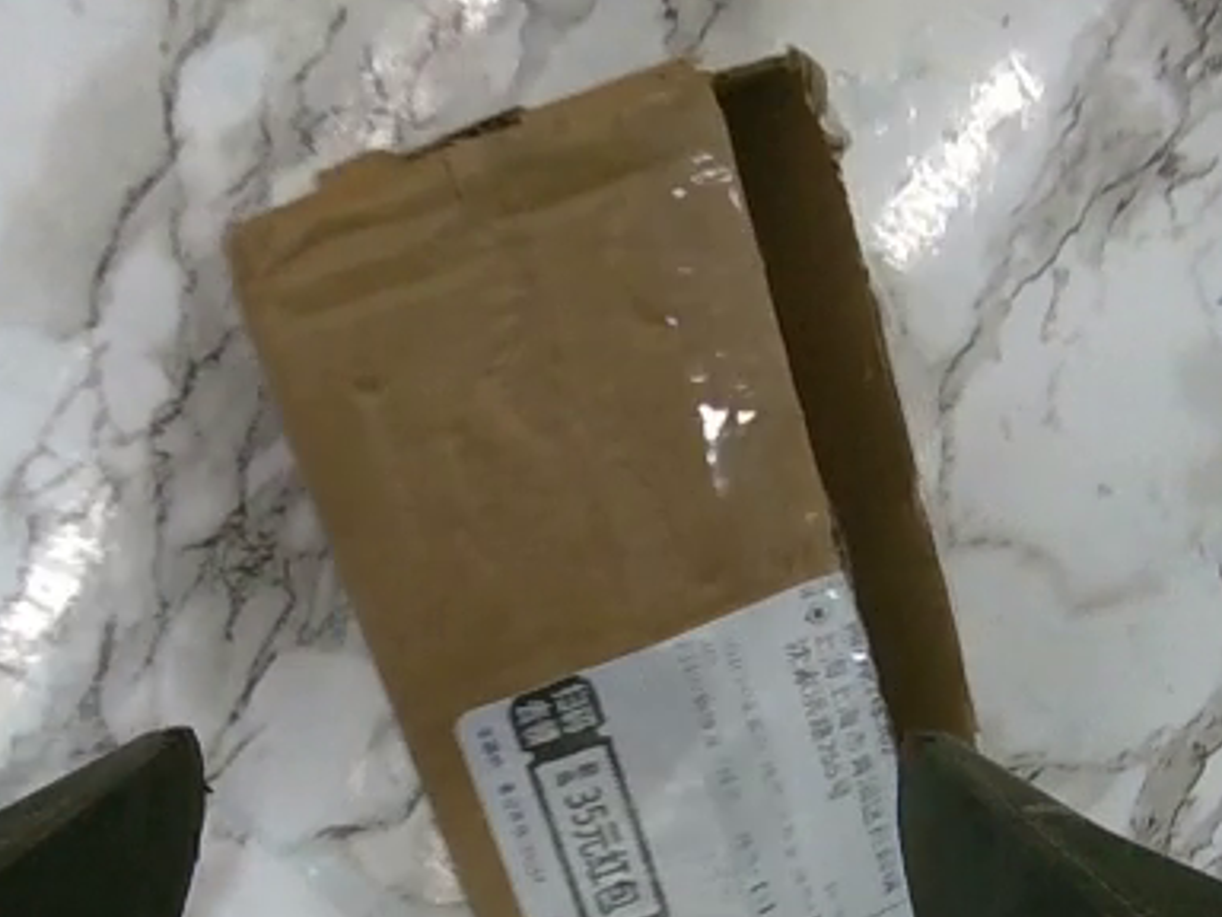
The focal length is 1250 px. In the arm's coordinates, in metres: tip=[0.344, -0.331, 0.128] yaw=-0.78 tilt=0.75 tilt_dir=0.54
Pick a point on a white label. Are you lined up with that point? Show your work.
White label: pixel (685, 794)
Spot straight below the gripper: (504, 701)
Offset right in the image ~ 0.027 m
Offset up in the image ~ -0.016 m
Image right, in the arm's axes = (cos(yaw), sin(yaw)) = (cos(-0.78), sin(-0.78)) = (0.711, -0.703)
Image up, in the arm's axes = (-sin(yaw), cos(yaw)) = (0.703, 0.711)
Move = offset right * image right + offset up * image up = 0.027 * (0.711, -0.703) + (-0.016) * (0.703, 0.711) = (0.008, -0.030) m
Goal = tip + move = (0.344, -0.331) + (0.008, -0.030) = (0.352, -0.361) m
Distance to move = sqrt(0.008**2 + (-0.030)**2) = 0.031 m
Lined up (within 0.02 m)? 0.031 >= 0.02, so no
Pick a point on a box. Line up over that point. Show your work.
Box: pixel (571, 342)
Spot straight below the gripper: (504, 701)
Offset right in the image ~ 0.009 m
Offset up in the image ~ 0.051 m
Image right, in the arm's axes = (cos(yaw), sin(yaw)) = (cos(-0.78), sin(-0.78)) = (0.711, -0.703)
Image up, in the arm's axes = (-sin(yaw), cos(yaw)) = (0.703, 0.711)
Move = offset right * image right + offset up * image up = 0.009 * (0.711, -0.703) + 0.051 * (0.703, 0.711) = (0.042, 0.030) m
Goal = tip + move = (0.344, -0.331) + (0.042, 0.030) = (0.386, -0.301) m
Distance to move = sqrt(0.042**2 + 0.030**2) = 0.052 m
Lined up before moving (within 0.02 m)? 0.052 >= 0.02, so no
